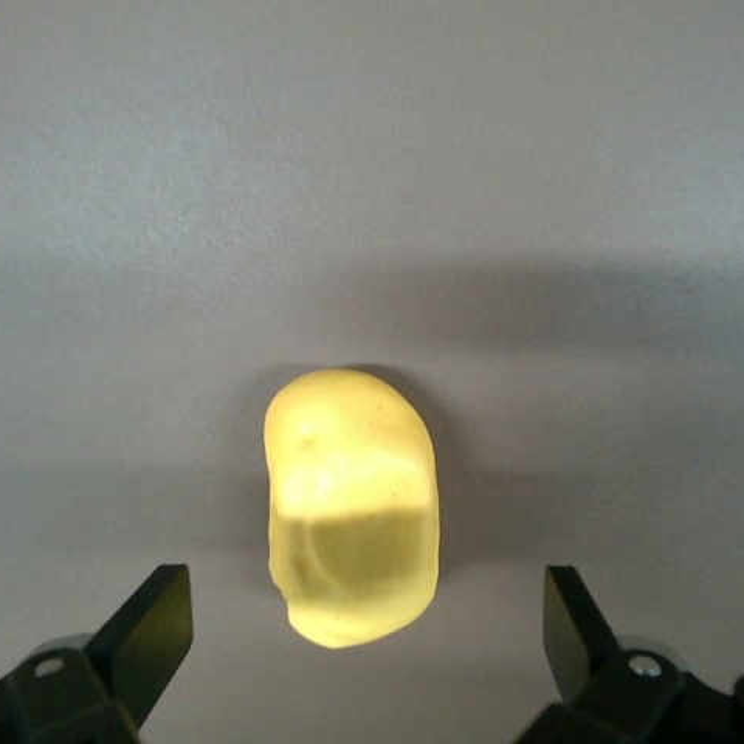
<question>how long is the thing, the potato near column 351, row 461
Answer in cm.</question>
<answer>about 8.3 cm</answer>
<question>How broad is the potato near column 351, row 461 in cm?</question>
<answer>about 5.0 cm</answer>
